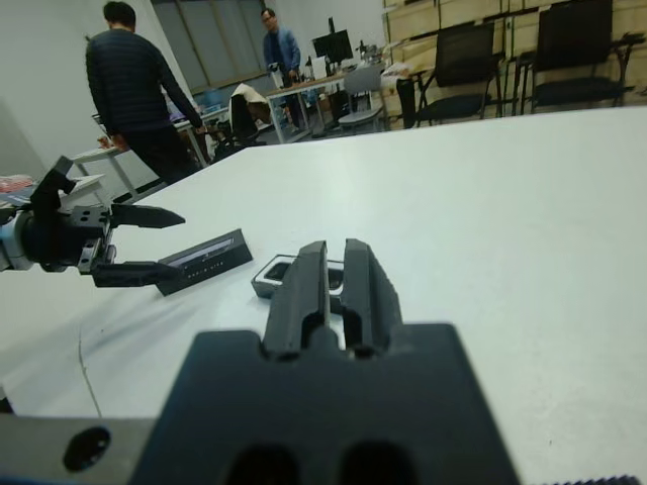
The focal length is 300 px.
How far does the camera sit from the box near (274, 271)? 30.5 cm.
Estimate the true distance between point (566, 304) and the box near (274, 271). 24.7 cm.
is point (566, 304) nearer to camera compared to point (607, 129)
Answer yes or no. Yes.
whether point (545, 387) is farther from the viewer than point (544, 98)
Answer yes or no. No.
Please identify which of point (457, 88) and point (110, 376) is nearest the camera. Point (110, 376).
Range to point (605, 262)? 23.9 cm.
